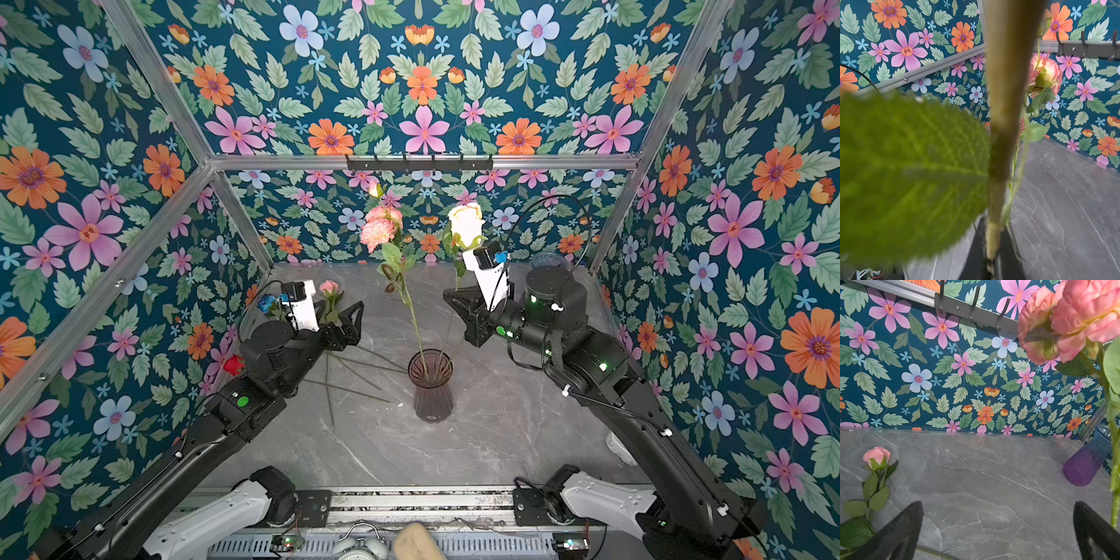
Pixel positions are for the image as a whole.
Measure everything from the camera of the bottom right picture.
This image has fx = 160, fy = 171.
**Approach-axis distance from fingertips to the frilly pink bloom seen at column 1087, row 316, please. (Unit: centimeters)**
7.4 cm

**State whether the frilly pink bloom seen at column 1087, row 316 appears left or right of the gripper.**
right

